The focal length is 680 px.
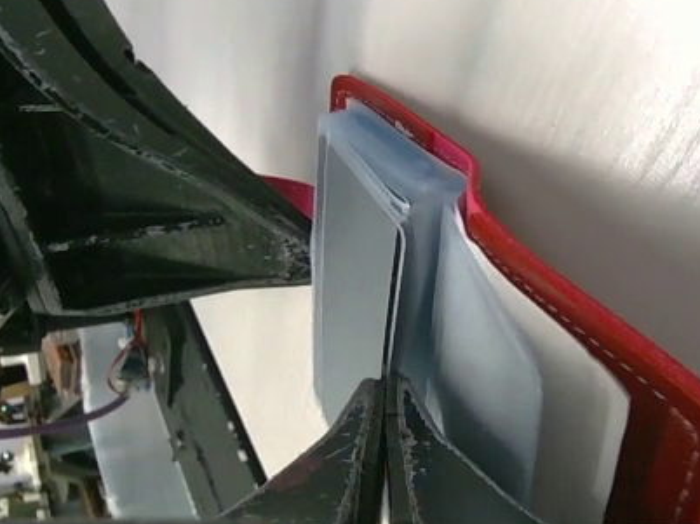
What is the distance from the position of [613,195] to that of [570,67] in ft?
0.086

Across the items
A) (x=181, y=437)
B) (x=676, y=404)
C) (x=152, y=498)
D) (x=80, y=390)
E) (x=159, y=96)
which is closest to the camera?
(x=676, y=404)

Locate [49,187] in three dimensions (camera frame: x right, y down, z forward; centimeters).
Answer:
(-8.2, -2.0, 19.4)

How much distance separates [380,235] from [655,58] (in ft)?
0.221

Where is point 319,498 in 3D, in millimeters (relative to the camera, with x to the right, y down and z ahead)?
(-4, 29, 82)

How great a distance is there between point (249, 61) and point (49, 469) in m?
3.303

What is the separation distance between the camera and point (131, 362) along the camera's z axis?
505mm

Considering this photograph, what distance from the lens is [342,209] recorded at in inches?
6.94

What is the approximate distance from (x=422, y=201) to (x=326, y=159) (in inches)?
2.01

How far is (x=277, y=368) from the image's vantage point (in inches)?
11.47

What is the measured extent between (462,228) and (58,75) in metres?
0.107

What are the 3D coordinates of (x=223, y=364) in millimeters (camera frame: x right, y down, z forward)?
(-66, 55, 364)

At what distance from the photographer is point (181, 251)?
20.7cm

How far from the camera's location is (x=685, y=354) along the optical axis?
0.111m

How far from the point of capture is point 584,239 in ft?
0.424

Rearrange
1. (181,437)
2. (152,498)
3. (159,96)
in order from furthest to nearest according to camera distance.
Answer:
(152,498), (181,437), (159,96)

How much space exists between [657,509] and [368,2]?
14.6 centimetres

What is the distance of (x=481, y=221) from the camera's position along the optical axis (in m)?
0.128

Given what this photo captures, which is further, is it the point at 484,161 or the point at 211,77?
the point at 211,77

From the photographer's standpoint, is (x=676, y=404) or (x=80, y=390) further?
(x=80, y=390)

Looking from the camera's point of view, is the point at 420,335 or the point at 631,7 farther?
the point at 420,335

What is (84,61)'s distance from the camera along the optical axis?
0.598 ft

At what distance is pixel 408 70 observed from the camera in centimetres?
17.6
